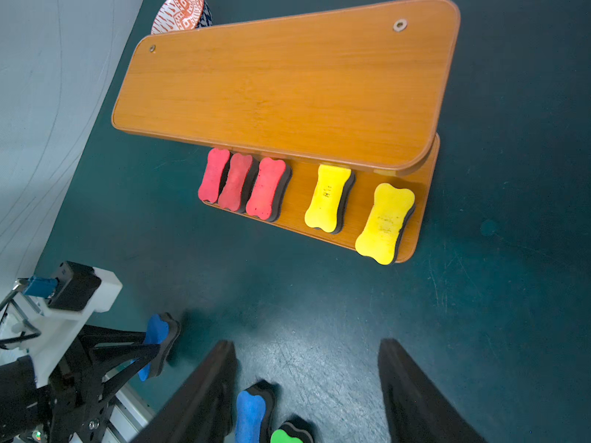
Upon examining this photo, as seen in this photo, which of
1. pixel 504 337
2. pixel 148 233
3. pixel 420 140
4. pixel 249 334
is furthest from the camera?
pixel 148 233

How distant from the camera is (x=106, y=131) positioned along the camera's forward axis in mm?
536

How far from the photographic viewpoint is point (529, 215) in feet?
0.712

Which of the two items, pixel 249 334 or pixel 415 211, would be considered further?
pixel 249 334

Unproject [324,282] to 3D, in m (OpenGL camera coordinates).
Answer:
(0.033, -0.064, -0.278)

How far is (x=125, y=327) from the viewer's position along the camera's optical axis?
0.389 metres

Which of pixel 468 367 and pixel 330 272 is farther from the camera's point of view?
pixel 330 272

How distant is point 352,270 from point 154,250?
1.028ft

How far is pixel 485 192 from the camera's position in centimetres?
23.3

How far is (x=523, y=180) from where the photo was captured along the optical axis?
0.224 m

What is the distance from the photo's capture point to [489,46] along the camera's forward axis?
0.848 feet

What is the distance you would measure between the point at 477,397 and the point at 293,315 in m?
0.175

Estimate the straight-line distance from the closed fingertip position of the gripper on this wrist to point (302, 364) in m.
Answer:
0.198

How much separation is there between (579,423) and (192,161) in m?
0.494

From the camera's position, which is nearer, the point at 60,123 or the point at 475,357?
the point at 475,357

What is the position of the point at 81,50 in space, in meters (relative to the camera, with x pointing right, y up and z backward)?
(-0.455, 0.338, -0.524)

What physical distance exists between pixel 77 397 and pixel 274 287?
20.3 cm

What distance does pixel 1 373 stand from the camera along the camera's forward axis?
202mm

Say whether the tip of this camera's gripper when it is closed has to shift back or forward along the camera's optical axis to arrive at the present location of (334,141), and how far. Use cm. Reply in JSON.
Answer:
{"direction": "forward", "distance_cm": 5.1}

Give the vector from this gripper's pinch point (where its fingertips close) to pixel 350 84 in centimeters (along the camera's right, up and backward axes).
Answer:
(2.8, 12.7, -5.5)

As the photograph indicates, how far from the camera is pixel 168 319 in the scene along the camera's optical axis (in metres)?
0.321

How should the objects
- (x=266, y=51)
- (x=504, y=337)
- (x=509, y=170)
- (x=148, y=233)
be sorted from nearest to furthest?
(x=266, y=51)
(x=504, y=337)
(x=509, y=170)
(x=148, y=233)

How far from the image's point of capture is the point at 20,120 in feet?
1.559

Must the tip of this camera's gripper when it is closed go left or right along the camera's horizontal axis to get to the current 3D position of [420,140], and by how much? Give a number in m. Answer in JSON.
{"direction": "right", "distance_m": 0.058}

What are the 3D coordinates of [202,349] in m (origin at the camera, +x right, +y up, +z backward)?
(-0.119, -0.154, -0.324)

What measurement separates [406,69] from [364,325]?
21.1 centimetres

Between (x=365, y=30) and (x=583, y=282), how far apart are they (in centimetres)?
24.5
